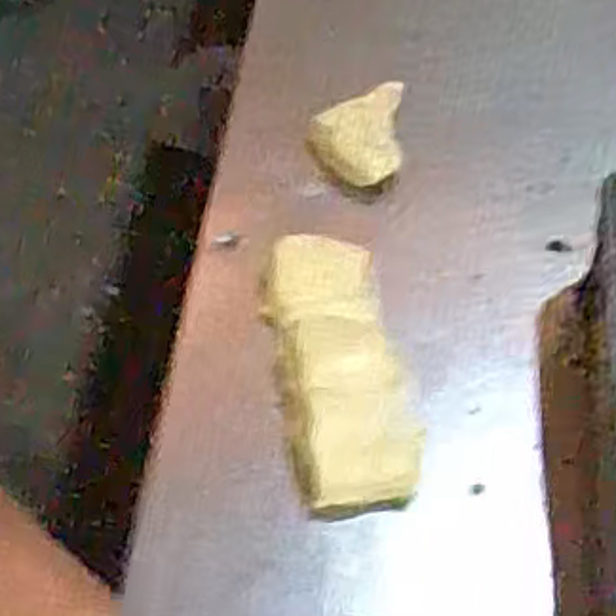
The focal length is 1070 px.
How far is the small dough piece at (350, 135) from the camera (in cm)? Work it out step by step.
Edge pixels: (371, 88), (371, 191)
Real span ≈ 6.4 cm
Apparent span = 191 - 88 = 103 px
Distance from the camera = focal length * real span / apparent span = 1070 * 6.4 / 103 = 66.5 cm
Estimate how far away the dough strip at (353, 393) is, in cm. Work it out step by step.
Edge pixels: (314, 234), (369, 511)
Real span ≈ 14.7 cm
Apparent span = sqrt((369 - 314)^2 + (511 - 234)^2) = 282 px
Distance from the camera = focal length * real span / apparent span = 1070 * 14.7 / 282 = 55.8 cm
